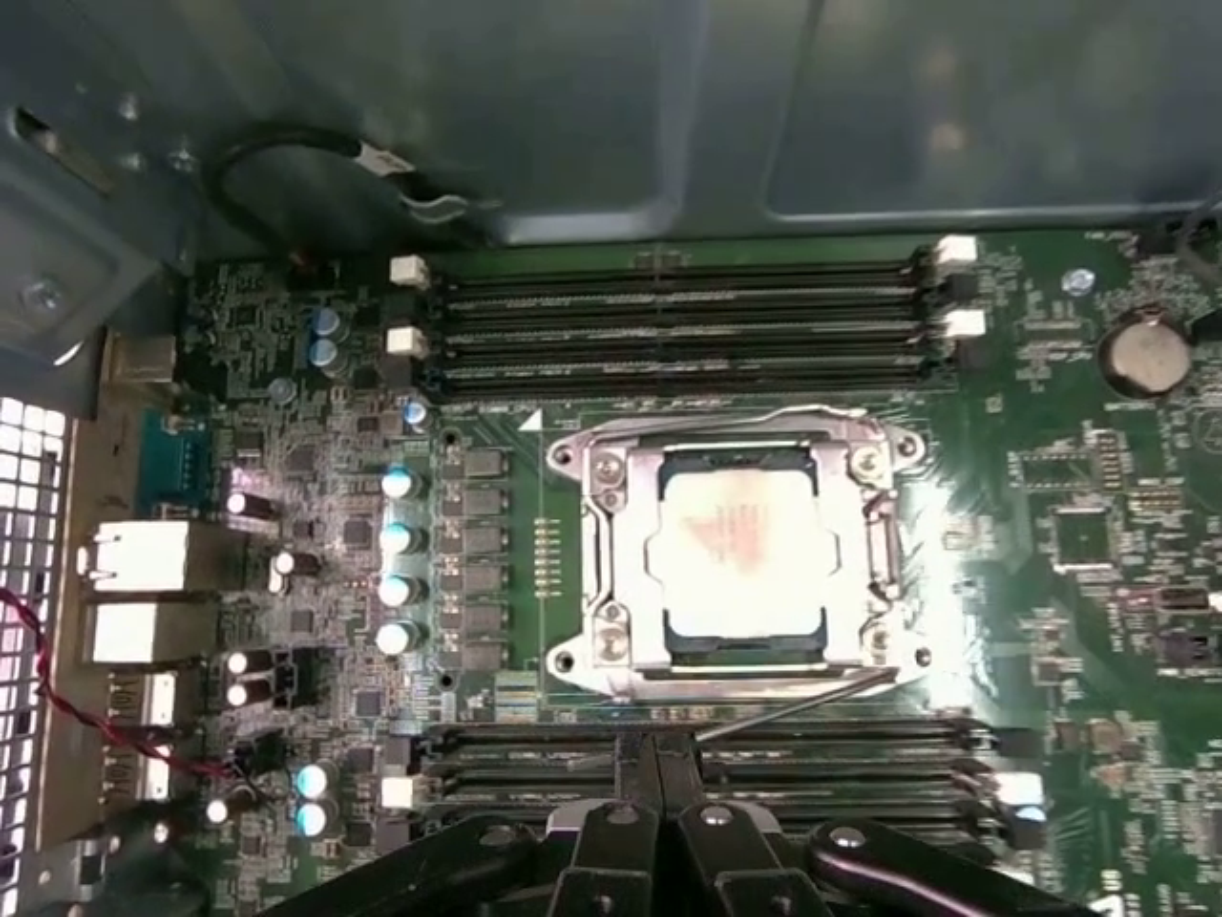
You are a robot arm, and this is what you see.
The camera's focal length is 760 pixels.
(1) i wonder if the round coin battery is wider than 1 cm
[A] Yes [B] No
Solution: A
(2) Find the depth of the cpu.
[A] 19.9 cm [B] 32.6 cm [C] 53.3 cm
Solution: A
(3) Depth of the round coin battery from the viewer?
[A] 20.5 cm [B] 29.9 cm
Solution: A
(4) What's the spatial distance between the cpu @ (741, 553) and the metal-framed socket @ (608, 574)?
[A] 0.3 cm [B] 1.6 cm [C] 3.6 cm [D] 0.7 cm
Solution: C
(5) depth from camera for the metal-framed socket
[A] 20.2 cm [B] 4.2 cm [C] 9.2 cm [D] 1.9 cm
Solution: A
